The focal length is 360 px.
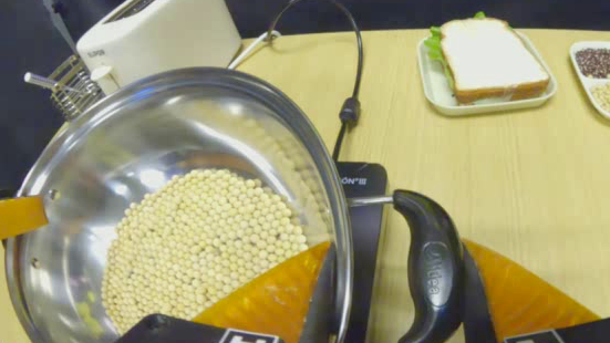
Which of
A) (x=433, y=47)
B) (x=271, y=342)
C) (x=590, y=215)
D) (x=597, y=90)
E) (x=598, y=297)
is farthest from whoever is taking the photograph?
(x=433, y=47)

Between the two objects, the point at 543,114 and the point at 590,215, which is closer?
the point at 590,215

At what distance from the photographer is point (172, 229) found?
24.7 cm

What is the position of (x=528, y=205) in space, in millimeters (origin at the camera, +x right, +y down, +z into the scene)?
(180, 39, 255)

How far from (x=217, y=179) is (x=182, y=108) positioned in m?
0.06

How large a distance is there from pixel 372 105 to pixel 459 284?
1.000ft

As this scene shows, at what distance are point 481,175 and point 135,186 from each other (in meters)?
0.29

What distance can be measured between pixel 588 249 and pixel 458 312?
0.20 meters

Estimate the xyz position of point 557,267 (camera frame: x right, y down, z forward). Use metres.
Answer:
(0.180, 0.093, 0.213)

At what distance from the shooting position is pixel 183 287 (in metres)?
0.22

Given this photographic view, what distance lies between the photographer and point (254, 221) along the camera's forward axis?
0.23m

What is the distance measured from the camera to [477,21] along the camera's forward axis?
1.217ft

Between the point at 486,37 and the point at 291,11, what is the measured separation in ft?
1.18

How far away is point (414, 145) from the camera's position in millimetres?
333

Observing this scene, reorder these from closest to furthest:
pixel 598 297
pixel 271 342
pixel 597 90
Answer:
1. pixel 271 342
2. pixel 598 297
3. pixel 597 90

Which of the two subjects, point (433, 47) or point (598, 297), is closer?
point (598, 297)

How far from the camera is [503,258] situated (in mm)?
117

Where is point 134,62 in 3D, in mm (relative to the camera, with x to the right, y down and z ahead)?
(-193, -121, 345)

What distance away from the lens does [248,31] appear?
2.088ft

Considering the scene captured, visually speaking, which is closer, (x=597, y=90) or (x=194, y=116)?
(x=194, y=116)

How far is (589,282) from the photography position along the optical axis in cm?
19.4

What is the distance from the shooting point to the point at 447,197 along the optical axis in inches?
11.30

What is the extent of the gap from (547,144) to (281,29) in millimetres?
512
